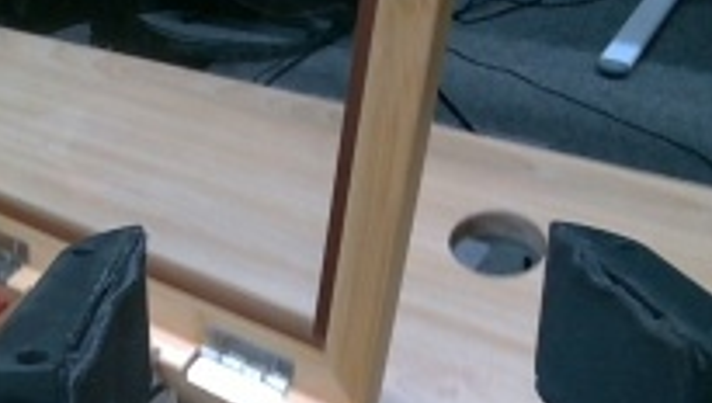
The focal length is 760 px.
Operator: The spot at (484, 307) — depth (cm)?
Robot: 37.4 cm
Operator: From the camera, how far is the spot at (356, 85) (cm)?
Robot: 22.3 cm
Operator: The spot at (460, 185) or the spot at (29, 231), farther from camera?
Robot: the spot at (460, 185)
Operator: Need depth of the spot at (477, 307) from the camera. Give it in cm.
Robot: 37.4 cm
Operator: Could you estimate how far the spot at (369, 265) is from the camera (cm)?
Robot: 23.3 cm
Operator: Give the depth of the spot at (258, 390) relative to the camera. Give it in cm.
Robot: 25.7 cm
